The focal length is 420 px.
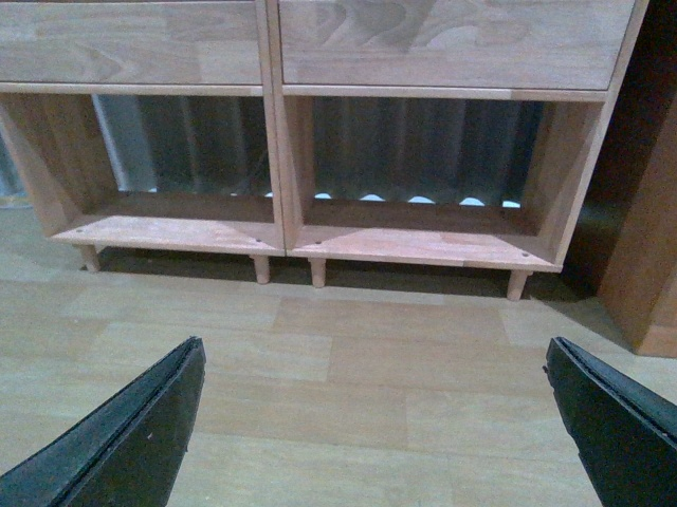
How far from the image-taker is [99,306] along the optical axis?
3.178 feet

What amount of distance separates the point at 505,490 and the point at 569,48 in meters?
0.702

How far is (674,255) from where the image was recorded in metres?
0.744

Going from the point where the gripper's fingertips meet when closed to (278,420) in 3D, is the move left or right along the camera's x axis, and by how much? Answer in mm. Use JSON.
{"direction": "left", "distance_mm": 111}

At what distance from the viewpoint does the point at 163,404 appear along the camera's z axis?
0.080m

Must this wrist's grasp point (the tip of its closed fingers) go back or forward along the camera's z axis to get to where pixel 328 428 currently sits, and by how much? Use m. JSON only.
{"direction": "forward", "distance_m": 0.610}

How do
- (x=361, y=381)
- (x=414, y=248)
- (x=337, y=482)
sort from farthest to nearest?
(x=414, y=248)
(x=361, y=381)
(x=337, y=482)

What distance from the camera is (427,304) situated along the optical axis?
976 mm

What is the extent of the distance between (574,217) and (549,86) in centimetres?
27.9

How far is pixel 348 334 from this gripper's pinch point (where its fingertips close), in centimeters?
81.3

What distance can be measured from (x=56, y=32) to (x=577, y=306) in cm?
119.1

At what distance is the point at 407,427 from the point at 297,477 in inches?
7.87

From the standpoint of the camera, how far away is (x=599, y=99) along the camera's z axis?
713 mm

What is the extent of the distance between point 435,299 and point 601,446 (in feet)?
3.047

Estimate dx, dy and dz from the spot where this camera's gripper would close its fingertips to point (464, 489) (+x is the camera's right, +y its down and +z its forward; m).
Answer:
(0.180, 0.322, 0.521)

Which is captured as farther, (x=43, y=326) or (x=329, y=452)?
(x=43, y=326)

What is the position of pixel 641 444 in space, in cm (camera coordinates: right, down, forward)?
(5.4, 3.3, 7.4)

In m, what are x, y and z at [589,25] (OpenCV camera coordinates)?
(0.396, -0.367, 0.657)

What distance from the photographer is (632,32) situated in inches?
25.87

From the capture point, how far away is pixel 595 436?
3.35 inches

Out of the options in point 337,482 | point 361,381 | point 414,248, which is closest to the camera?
point 337,482

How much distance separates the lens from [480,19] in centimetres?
67.1

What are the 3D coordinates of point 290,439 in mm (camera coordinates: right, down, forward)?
(-80, 301, 693)

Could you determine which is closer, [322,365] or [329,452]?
[329,452]

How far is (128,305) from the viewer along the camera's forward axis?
0.973 metres

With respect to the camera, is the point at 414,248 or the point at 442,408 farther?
the point at 414,248
